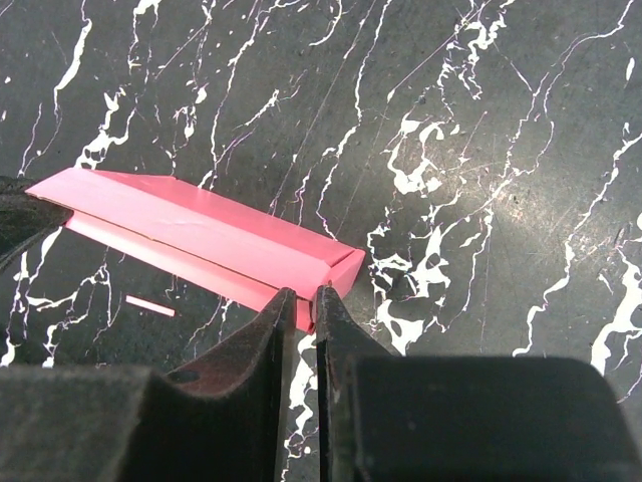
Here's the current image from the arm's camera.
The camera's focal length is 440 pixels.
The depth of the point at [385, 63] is 23.5 cm.
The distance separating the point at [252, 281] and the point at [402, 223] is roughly 10.6 cm.
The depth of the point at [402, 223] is 23.9 cm.
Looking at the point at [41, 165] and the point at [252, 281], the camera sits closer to the point at [252, 281].
